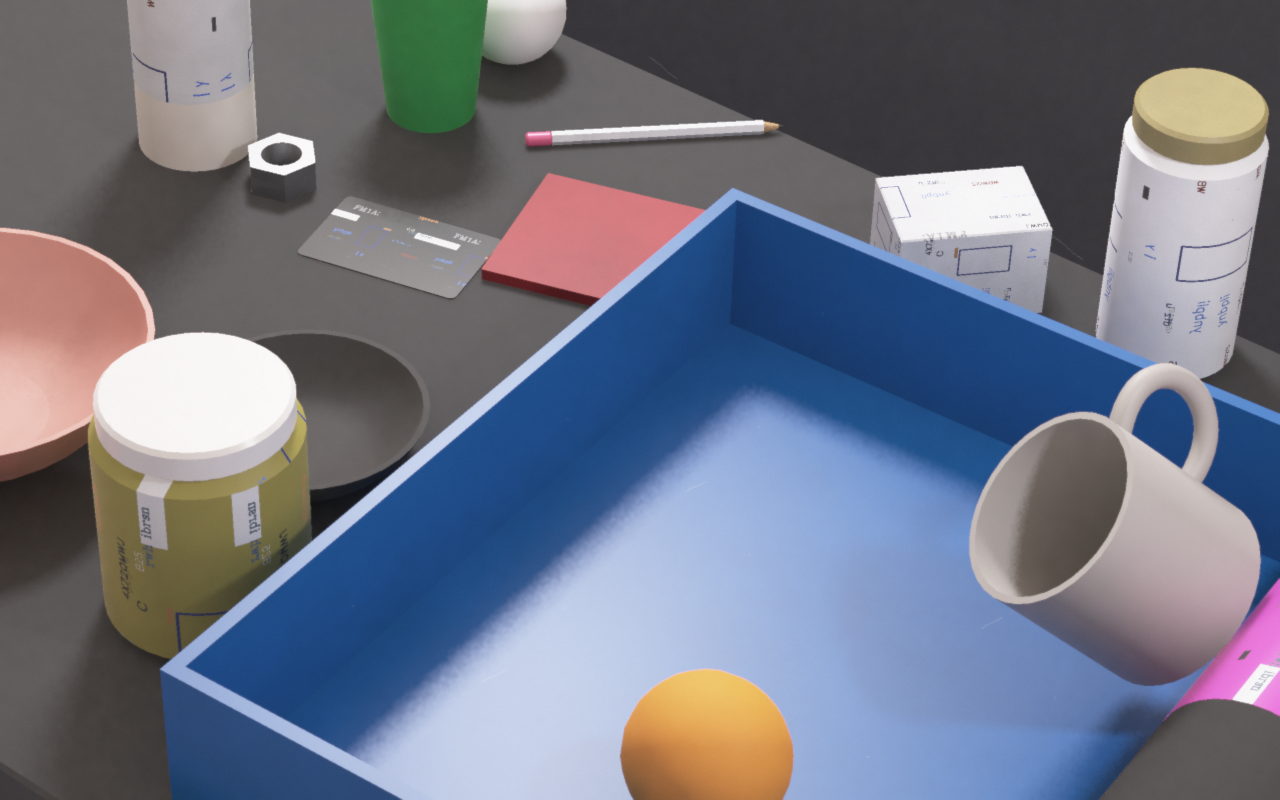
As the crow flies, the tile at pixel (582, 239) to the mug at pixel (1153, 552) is 0.4 metres.
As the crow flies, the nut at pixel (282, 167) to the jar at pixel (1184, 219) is 0.4 metres.
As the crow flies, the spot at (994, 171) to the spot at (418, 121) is 0.3 metres.
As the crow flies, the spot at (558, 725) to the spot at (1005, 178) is 0.4 metres.
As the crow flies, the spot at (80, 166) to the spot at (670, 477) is 0.4 metres.
